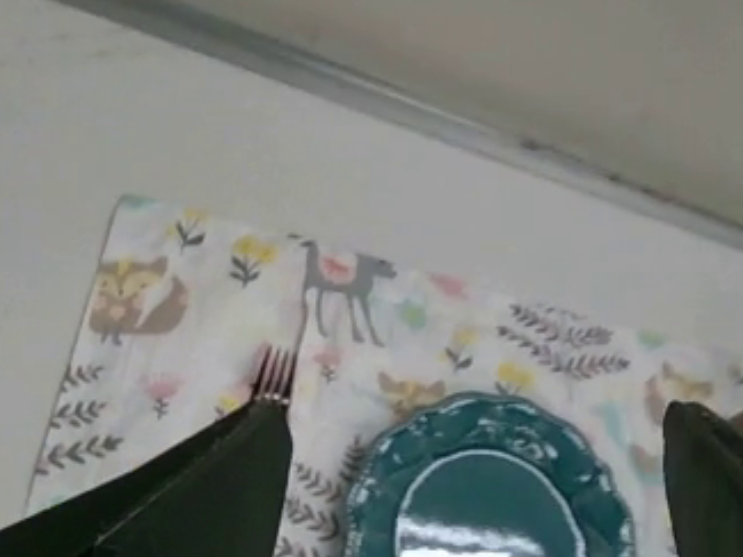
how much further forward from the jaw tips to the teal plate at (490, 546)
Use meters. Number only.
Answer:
0.169
